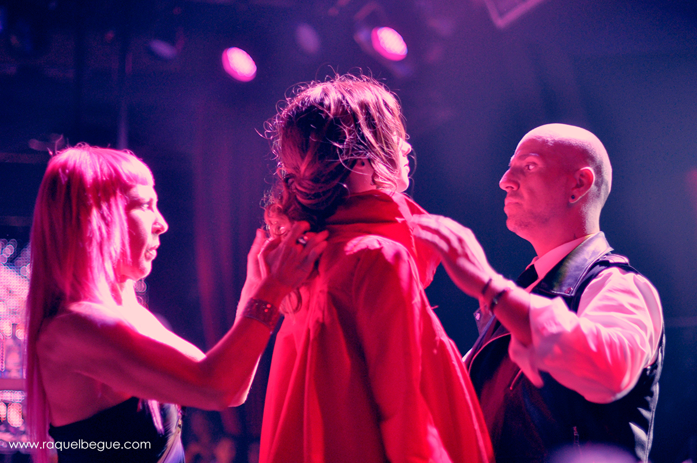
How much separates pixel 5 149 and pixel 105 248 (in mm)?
3427

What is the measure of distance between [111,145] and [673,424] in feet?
16.3

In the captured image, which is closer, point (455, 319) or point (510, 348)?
point (510, 348)

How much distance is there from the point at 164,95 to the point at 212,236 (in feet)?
4.18

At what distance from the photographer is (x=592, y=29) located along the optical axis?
9.72ft

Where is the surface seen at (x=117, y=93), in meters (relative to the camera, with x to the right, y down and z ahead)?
(-1.93, -1.16, 3.64)

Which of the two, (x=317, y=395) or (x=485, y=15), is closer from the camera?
(x=317, y=395)

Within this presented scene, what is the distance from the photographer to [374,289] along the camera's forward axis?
87cm

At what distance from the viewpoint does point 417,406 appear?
810mm

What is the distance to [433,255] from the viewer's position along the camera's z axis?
3.59 feet

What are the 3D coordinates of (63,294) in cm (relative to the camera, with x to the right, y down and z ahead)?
(-75, 17, 114)

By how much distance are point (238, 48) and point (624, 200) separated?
321 centimetres

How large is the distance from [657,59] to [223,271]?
3717 mm

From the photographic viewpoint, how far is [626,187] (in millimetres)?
3293

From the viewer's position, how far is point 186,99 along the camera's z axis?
3.74 metres

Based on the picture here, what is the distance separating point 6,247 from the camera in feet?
12.1

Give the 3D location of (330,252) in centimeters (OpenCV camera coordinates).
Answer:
(-4, 5, 98)

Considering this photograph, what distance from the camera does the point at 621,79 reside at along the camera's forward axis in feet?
10.3

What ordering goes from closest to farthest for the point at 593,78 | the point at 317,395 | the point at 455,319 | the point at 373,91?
the point at 317,395
the point at 373,91
the point at 593,78
the point at 455,319

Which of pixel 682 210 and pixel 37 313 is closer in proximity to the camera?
pixel 37 313

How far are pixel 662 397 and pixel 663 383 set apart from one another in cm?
11

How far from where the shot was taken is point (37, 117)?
3.62 m

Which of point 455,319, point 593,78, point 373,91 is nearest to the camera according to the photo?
point 373,91
